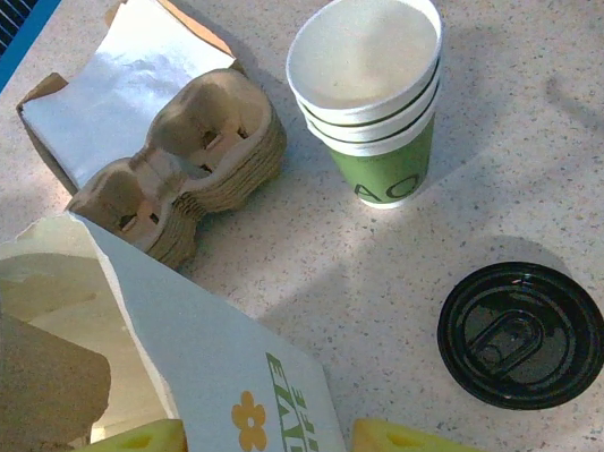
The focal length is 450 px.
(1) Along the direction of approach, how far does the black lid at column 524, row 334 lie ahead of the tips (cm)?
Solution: Roughly 16.7 centimeters.
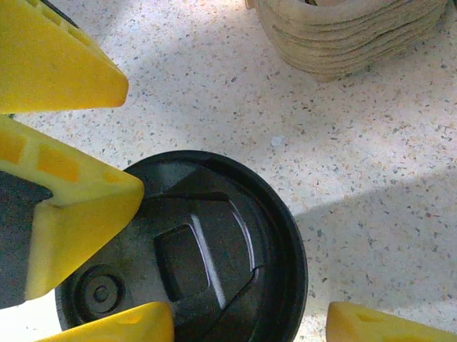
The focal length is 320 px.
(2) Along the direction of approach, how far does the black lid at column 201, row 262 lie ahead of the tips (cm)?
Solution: Roughly 1.1 centimeters.
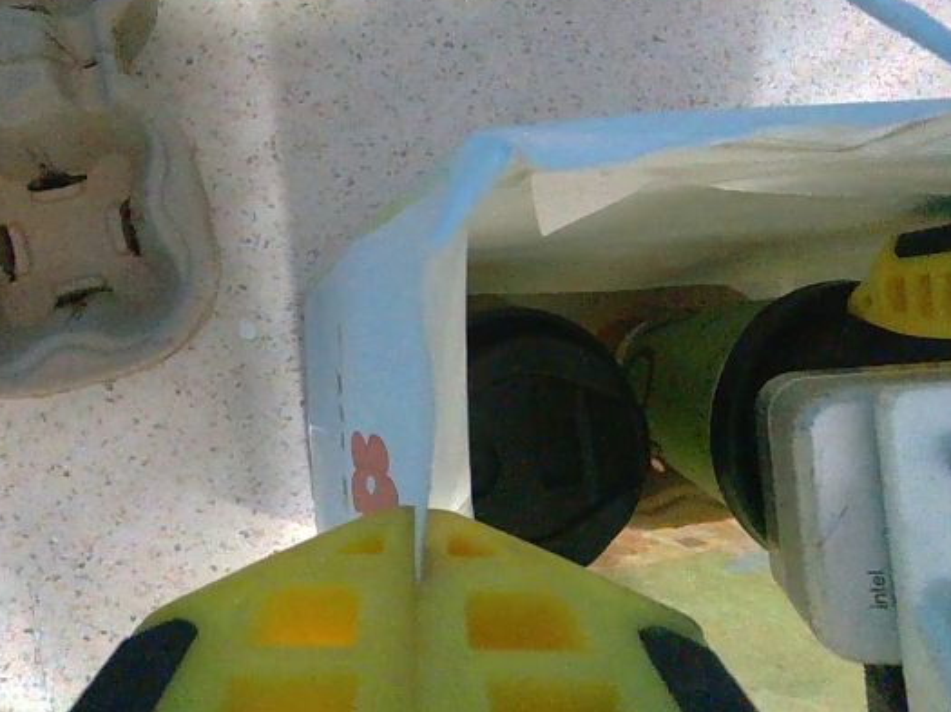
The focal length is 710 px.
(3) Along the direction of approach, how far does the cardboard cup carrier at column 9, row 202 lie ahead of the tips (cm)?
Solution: Roughly 17.9 centimeters.
